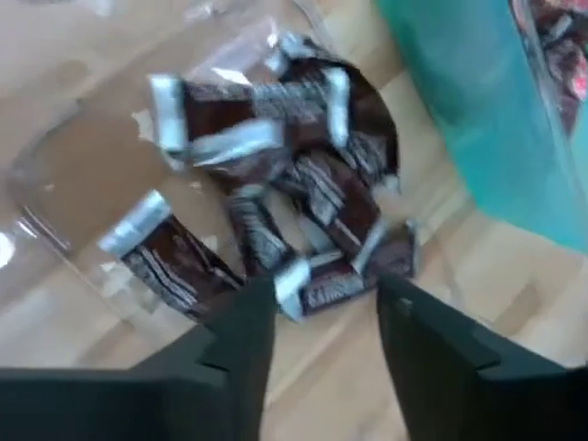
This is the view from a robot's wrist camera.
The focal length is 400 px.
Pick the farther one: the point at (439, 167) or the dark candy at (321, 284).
The point at (439, 167)
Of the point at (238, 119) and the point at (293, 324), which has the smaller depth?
The point at (238, 119)
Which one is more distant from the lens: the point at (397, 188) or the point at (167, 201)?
The point at (397, 188)
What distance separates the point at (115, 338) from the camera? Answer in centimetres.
About 16.6 centimeters
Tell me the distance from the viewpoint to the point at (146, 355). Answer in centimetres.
About 17.2 centimeters
